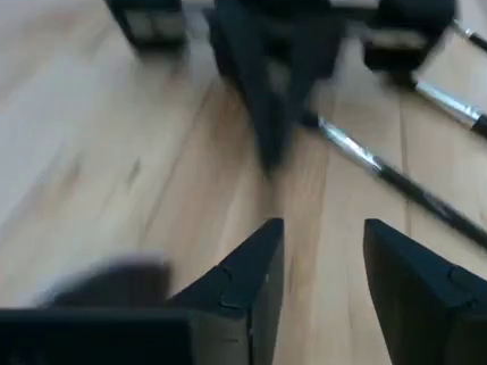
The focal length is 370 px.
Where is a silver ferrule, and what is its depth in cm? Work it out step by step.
Pixel: (463, 112)
Edge pixels: (415, 89), (477, 120)
Size in the image = sqrt((477 - 415)**2 + (120 - 89)**2) = 69 px
Real size ~ 4.6 cm
Depth = focal length * real size / size in the image = 370 * 4.6 / 69 = 24.7 cm
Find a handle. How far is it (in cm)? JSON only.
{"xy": [486, 127], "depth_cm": 23.9}
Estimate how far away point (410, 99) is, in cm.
25.4
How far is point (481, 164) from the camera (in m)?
0.226
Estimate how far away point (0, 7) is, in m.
0.237
